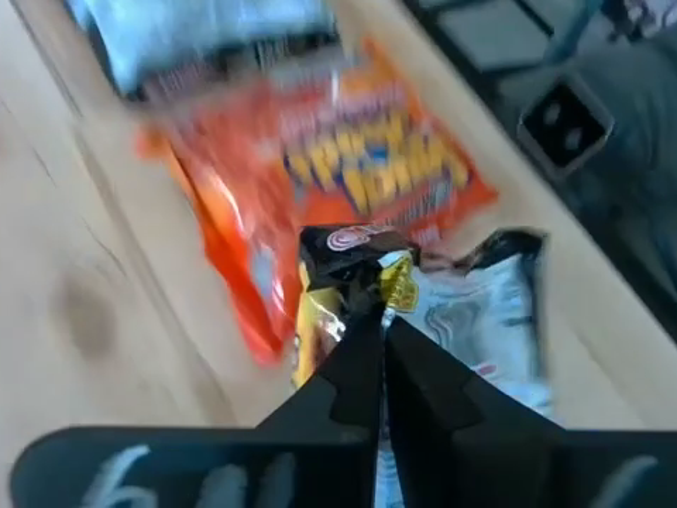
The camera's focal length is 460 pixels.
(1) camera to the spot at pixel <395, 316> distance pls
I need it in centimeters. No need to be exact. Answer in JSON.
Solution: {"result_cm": 11}
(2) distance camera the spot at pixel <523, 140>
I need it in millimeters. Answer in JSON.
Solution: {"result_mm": 275}
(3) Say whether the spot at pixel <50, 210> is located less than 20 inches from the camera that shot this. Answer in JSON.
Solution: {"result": true}
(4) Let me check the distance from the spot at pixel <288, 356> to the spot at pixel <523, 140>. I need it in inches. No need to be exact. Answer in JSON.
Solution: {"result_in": 8}
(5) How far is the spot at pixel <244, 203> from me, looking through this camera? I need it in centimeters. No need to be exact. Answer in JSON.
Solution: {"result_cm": 18}
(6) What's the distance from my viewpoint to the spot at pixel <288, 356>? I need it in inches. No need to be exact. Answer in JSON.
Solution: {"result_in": 8}
